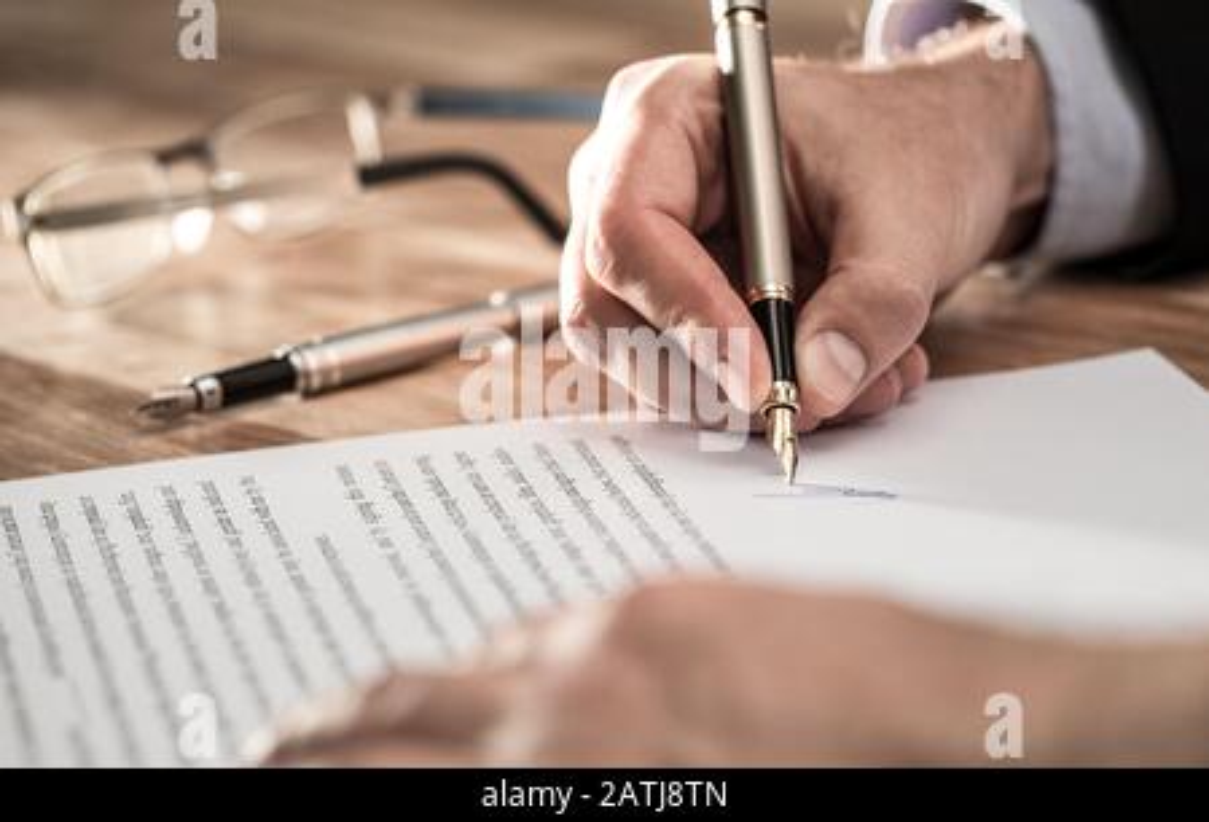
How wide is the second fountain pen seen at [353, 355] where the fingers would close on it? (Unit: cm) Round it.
~1 centimeter
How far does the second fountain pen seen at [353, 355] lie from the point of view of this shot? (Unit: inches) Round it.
~25 inches
